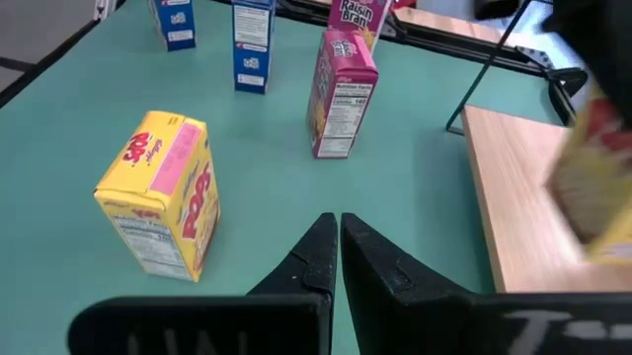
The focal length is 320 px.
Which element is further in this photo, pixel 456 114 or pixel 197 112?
pixel 456 114

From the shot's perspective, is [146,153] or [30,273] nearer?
[146,153]

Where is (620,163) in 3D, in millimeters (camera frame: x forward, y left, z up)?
(175, -168, 7)

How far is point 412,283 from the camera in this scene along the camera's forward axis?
0.202 feet

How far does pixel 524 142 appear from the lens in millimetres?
389

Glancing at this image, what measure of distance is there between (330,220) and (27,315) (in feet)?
0.899

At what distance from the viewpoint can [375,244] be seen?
8.0 cm

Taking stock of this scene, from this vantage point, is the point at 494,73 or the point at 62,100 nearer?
the point at 62,100

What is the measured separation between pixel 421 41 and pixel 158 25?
1.423ft

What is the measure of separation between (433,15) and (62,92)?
2.186 feet

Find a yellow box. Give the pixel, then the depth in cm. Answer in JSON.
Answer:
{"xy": [163, 192], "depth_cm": 17.8}

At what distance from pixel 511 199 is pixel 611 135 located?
0.155m

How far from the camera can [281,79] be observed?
462 millimetres

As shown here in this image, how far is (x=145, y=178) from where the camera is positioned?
0.180m

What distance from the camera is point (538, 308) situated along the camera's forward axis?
0.115 feet

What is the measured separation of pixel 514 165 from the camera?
36.1cm

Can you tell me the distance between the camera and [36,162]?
0.316 metres

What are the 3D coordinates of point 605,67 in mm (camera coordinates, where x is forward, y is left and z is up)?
(170, -155, 58)
